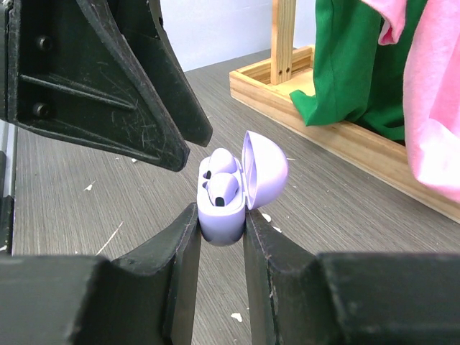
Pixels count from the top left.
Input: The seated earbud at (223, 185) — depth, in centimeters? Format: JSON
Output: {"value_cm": 11.5}
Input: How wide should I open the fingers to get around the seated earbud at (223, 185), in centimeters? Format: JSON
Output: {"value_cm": 1.3}
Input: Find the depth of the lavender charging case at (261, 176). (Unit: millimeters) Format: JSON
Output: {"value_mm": 111}
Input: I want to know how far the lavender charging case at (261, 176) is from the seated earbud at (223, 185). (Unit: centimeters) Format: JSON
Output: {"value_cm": 1.6}
